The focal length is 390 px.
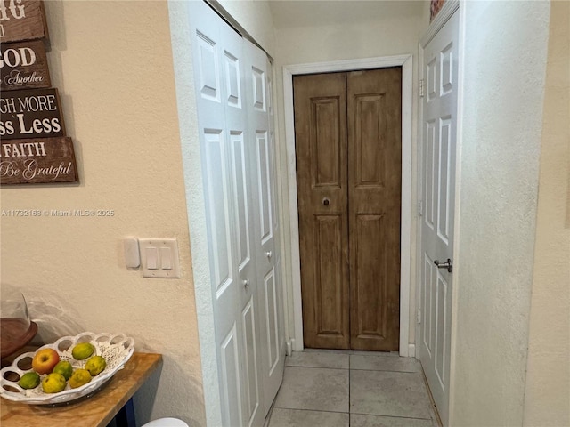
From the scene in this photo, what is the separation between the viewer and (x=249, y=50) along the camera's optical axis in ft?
6.30

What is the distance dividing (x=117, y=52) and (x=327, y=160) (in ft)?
5.52

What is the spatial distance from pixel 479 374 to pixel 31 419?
4.69ft

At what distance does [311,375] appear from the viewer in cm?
257

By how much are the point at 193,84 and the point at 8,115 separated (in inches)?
21.7

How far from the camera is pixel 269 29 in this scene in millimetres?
2336

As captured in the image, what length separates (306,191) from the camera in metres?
2.66

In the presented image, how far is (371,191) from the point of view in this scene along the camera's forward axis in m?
2.60

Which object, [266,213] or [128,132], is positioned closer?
[128,132]

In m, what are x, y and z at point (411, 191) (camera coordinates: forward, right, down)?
(2.53, 0.82, -0.14)

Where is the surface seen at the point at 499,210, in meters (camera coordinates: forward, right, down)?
(1.24, 0.68, -0.01)

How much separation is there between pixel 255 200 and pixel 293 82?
1.01 m

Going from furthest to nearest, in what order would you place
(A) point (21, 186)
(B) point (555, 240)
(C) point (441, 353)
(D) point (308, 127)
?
(D) point (308, 127)
(C) point (441, 353)
(A) point (21, 186)
(B) point (555, 240)

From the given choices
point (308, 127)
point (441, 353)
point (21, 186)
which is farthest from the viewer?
point (308, 127)

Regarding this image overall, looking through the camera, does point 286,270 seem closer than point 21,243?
No

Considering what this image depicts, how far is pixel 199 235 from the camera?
48.3 inches

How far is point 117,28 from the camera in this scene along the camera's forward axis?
1096mm

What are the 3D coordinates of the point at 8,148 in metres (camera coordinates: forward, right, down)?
(1.19, -0.84, -0.20)

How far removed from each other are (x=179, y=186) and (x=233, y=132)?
1.94ft

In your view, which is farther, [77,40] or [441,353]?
[441,353]

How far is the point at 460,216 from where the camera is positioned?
65.5 inches

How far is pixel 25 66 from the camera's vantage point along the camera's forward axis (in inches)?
44.6

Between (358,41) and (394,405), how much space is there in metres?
2.18
